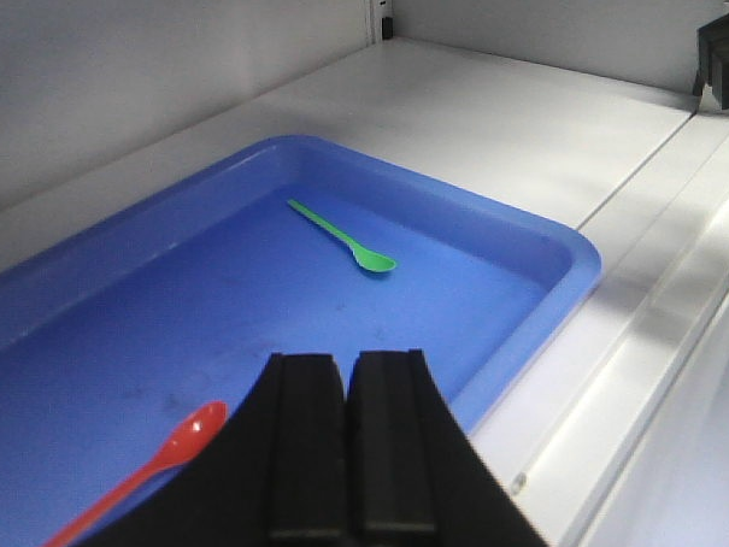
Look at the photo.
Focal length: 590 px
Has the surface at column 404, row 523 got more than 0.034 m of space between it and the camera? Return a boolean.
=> True
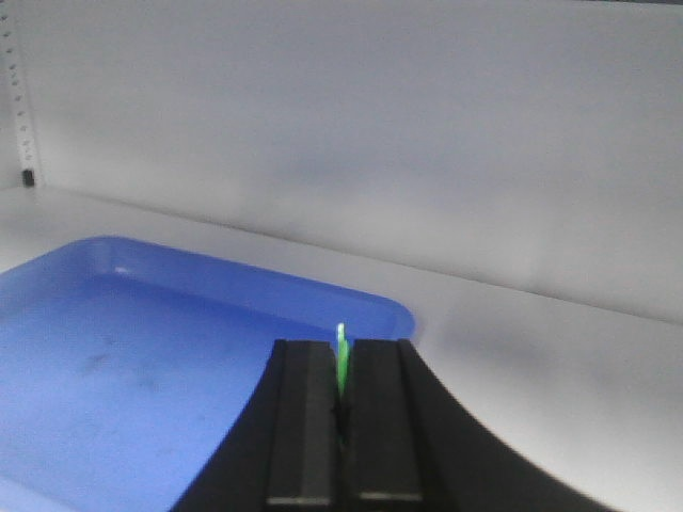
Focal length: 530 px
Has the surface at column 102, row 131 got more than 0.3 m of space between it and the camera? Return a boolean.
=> True
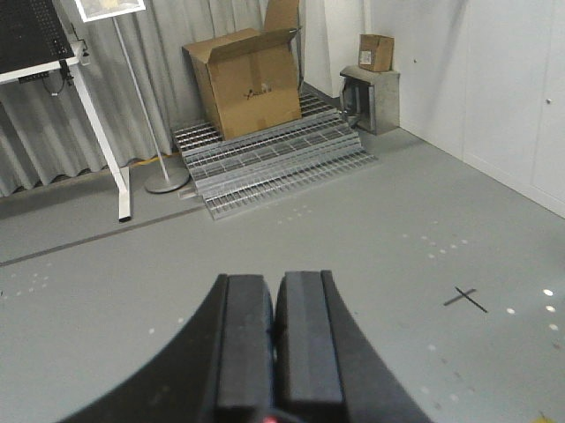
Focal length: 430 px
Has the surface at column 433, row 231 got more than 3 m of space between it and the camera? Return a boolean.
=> False
